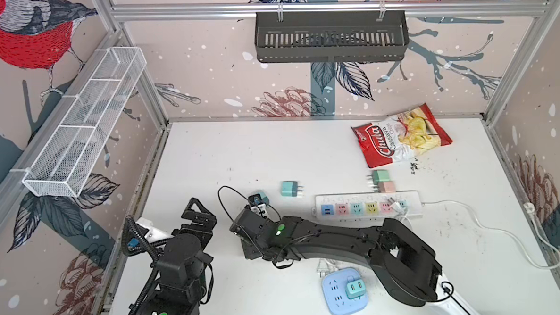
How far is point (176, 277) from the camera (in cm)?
54.6
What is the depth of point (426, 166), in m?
1.098
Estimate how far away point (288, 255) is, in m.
0.683
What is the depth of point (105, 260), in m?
0.946
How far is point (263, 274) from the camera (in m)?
0.878
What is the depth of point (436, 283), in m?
0.582
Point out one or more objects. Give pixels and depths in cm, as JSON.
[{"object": "red cassava chips bag", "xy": [397, 138], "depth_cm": 111.5}, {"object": "green usb charger", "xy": [378, 176], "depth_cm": 104.7}]
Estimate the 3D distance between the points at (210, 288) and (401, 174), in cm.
67.5
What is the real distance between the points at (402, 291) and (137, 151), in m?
0.992
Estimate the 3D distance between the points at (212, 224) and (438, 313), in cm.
45.0
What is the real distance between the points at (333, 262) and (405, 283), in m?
0.138
